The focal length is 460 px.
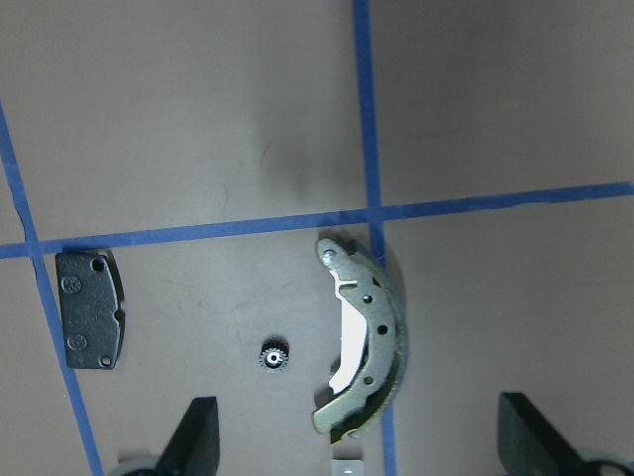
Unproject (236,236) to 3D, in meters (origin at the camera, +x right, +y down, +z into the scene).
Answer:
(-0.059, -0.002, 0.307)

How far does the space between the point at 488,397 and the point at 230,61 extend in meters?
0.30

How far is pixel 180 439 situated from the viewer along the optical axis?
4.68 inches

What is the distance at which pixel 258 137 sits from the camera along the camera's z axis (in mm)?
286

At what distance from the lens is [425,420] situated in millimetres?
360

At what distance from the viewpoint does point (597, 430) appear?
0.37m

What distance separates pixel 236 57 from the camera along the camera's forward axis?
0.883 ft

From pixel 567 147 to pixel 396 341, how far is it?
0.547ft

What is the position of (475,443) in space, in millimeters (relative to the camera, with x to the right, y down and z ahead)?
(119, 163, 368)

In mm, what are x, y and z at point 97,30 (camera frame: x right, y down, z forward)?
(-130, -119, 263)

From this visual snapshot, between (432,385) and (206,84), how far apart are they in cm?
26.3

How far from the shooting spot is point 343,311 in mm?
319

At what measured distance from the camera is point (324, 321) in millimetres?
328

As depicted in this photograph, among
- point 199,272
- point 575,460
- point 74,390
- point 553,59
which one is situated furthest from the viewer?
point 74,390

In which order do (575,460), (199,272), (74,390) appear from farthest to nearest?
(74,390) > (199,272) > (575,460)

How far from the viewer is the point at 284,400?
35.1cm

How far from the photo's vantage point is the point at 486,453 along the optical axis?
372 mm

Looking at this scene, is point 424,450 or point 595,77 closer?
point 595,77

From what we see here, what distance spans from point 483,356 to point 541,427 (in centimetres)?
23.4

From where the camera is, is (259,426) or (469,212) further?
(259,426)

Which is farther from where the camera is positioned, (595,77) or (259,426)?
(259,426)

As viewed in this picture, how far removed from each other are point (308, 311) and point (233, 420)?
0.11 meters

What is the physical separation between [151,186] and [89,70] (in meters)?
0.07
